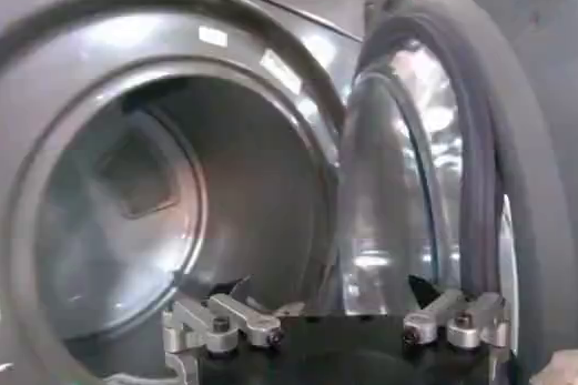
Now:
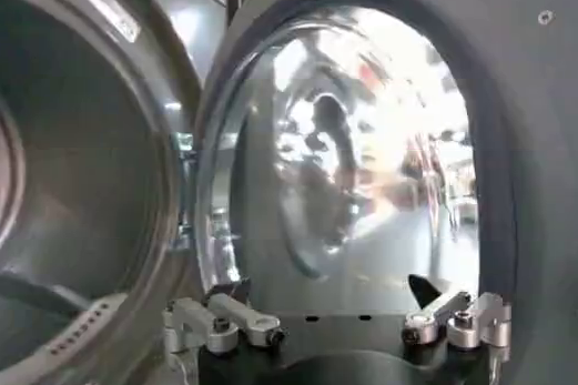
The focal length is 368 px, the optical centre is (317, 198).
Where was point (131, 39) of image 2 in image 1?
[297, 91]
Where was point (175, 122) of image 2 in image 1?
[334, 155]
